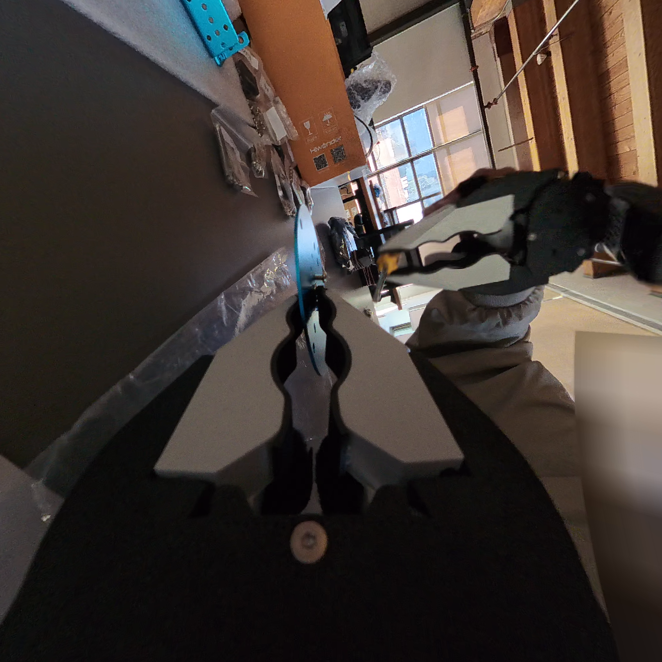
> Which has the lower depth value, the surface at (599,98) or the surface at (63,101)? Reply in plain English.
The nearer to the camera, of the surface at (599,98) and the surface at (63,101), is the surface at (63,101).
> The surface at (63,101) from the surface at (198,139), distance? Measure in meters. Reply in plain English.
The Euclidean distance from the surface at (63,101) to the surface at (198,139) measures 0.090m.
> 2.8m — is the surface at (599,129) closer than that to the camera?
No
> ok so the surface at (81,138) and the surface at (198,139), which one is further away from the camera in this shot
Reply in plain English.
Of the surface at (81,138) and the surface at (198,139), the one with the larger depth is the surface at (198,139).
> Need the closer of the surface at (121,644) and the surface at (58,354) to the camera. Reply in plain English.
Of the surface at (121,644) and the surface at (58,354), nearest the camera position is the surface at (121,644).
